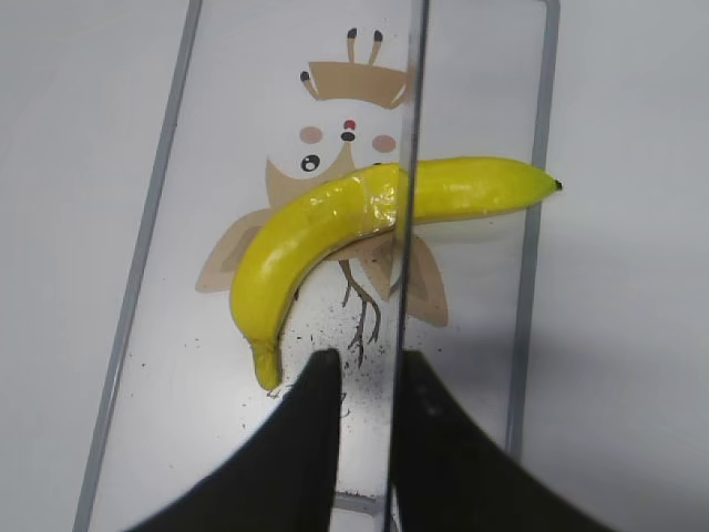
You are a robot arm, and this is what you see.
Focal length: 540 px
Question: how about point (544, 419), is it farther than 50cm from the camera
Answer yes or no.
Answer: No

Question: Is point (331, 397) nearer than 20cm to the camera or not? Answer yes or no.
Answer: Yes

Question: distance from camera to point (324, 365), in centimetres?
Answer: Around 11.0cm

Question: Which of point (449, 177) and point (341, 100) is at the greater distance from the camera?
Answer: Point (341, 100)

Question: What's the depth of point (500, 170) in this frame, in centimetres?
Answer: Around 27.5cm

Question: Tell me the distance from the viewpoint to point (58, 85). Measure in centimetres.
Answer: Around 33.0cm

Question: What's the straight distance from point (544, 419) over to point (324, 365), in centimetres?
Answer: Around 21.8cm

